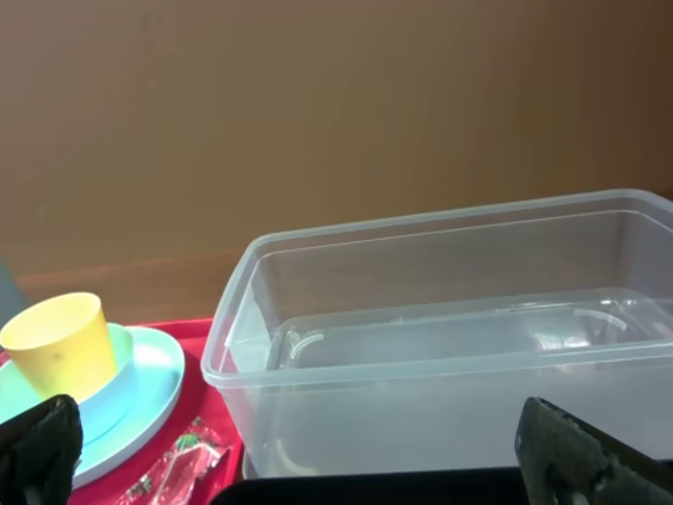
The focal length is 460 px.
### What is the depth value of the cup?
311 mm

